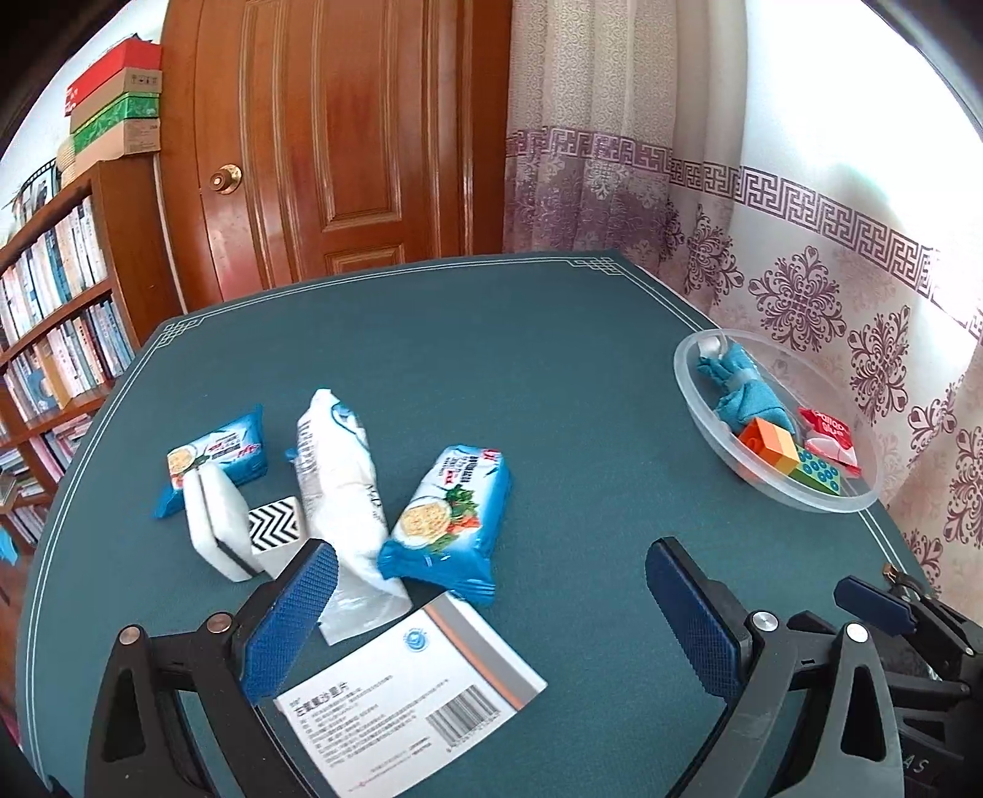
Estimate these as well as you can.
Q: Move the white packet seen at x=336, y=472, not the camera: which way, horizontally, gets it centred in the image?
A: Right.
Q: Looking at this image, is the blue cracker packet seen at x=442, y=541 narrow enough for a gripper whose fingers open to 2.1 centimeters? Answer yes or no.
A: No.
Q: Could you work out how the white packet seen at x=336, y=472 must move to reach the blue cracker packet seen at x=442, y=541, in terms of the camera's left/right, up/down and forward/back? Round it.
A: 6 centimeters to the right, 3 centimeters down and 2 centimeters back.
